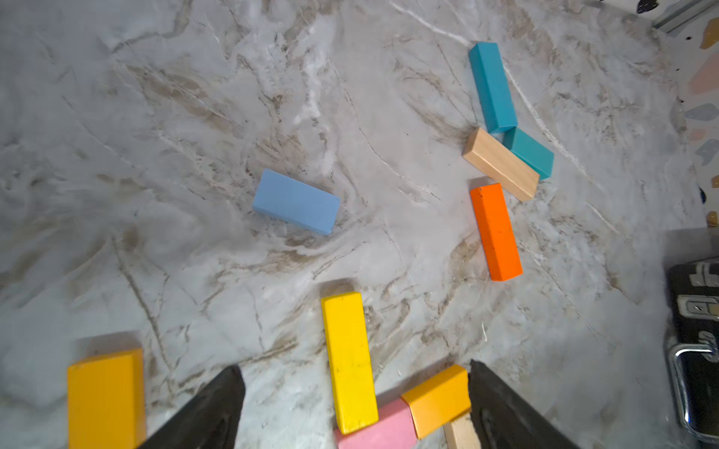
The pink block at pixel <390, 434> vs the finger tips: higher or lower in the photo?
Lower

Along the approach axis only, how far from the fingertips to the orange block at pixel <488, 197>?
17.7 cm

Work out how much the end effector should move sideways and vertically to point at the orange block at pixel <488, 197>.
Right by 13.2 cm / up by 0.5 cm

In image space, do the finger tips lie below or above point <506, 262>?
Below

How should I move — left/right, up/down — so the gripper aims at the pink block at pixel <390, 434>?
Right by 2.6 cm / down by 12.3 cm

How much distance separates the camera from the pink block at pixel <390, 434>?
18.9 cm

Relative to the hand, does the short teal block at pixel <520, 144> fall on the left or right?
Right

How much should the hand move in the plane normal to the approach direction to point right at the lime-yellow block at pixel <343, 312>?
Left by 0.9 cm / down by 4.7 cm

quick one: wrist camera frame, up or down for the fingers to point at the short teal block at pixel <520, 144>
Up

